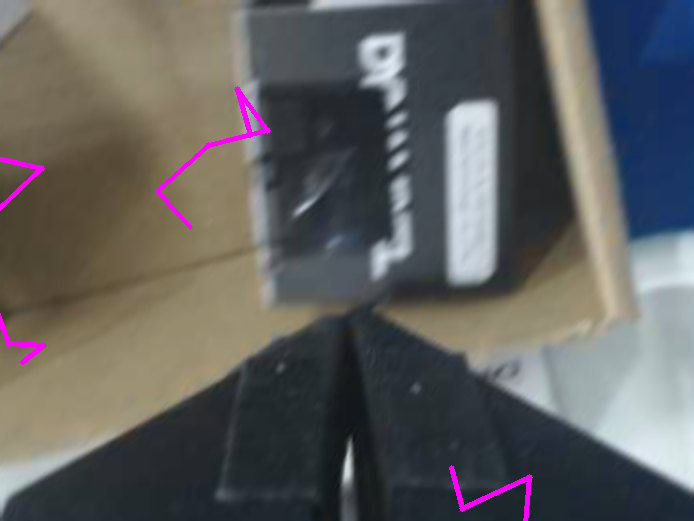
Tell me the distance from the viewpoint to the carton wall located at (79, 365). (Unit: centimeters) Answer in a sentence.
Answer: I'd say 26.7 cm.
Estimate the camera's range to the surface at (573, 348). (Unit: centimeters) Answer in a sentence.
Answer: I'd estimate 29.4 cm.
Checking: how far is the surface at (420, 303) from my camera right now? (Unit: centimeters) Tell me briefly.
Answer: 24.0 cm.
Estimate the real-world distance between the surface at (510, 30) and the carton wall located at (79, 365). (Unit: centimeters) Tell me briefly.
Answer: Just about 12.1 cm.
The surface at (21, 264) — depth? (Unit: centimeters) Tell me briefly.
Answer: Close to 29.1 cm.
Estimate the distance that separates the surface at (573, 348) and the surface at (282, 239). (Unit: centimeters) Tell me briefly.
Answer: ~9.6 cm
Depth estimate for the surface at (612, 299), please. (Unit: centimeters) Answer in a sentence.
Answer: It's about 21.2 cm away.
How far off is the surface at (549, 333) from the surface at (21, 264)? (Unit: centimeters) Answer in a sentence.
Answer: I get 13.5 cm.
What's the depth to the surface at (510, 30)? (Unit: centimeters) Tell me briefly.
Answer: Close to 21.4 cm.
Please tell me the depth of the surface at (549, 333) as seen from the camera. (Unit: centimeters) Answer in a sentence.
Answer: It's about 22.1 cm away.
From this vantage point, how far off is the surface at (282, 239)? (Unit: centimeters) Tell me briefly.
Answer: Approximately 23.0 cm.
